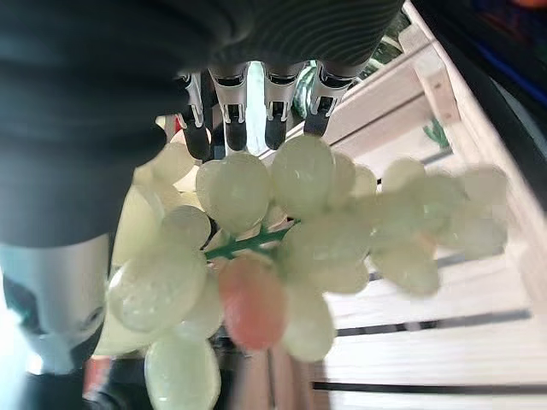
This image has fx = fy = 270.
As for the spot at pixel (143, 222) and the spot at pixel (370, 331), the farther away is the spot at pixel (370, 331).
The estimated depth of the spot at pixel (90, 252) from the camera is six centimetres.
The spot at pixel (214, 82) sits twelve centimetres from the camera.
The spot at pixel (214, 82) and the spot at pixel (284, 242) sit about eight centimetres from each other.
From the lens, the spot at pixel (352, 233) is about ten centimetres away.
